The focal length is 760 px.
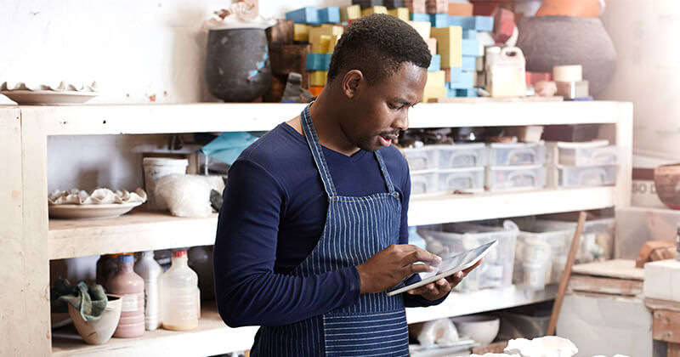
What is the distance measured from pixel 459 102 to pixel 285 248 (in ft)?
6.03

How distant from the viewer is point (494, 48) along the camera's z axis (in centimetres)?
341

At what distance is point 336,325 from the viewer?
5.25ft

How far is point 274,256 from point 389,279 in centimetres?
23

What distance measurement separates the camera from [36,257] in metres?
2.31

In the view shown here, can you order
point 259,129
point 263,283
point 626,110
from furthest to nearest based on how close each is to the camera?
point 626,110 > point 259,129 > point 263,283

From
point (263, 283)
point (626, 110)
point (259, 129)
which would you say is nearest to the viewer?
point (263, 283)

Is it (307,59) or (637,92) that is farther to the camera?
(637,92)

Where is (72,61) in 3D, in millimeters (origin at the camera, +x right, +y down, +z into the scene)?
(-1002, -438, 2846)

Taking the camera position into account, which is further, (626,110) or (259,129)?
(626,110)

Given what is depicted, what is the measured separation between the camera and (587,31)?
145 inches

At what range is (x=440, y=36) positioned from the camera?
326 centimetres

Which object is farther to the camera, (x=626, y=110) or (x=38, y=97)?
(x=626, y=110)

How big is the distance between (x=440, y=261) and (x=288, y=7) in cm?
203

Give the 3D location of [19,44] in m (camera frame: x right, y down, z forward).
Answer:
(-1.15, -0.48, 2.73)

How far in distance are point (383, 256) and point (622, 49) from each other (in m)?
2.87

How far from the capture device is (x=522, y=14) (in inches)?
157

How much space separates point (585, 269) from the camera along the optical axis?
11.1 ft

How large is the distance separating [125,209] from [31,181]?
394 millimetres

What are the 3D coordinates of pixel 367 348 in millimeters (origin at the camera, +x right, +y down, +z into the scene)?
(59, 362, 1620)

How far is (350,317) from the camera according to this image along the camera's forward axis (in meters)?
1.61

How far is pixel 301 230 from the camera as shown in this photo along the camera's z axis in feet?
5.14

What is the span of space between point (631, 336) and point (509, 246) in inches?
24.5
